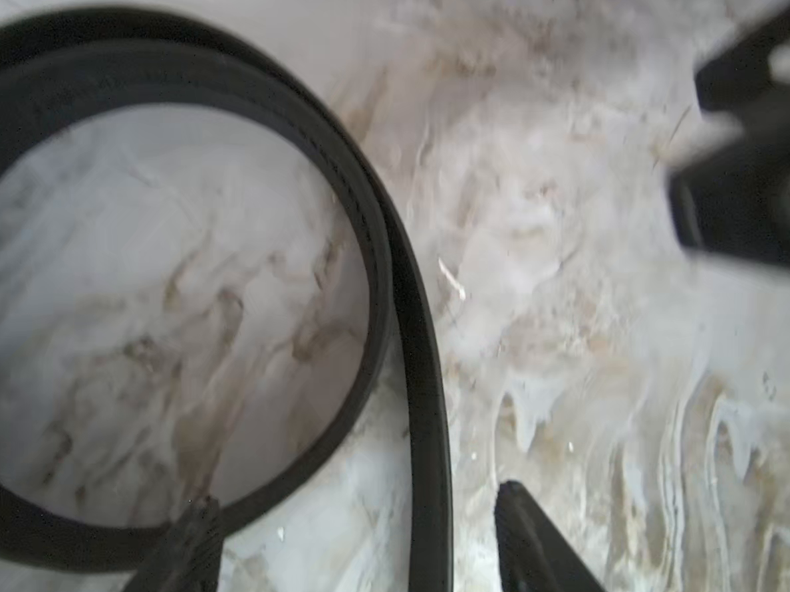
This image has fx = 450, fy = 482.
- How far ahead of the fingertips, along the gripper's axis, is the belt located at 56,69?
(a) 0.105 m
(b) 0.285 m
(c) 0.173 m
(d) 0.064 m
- (a)
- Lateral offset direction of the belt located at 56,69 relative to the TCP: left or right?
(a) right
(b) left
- (b)
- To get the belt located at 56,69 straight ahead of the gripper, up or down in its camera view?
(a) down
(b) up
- (b)
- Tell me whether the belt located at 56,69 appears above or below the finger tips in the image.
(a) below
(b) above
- (b)
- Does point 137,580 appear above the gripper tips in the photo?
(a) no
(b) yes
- (a)
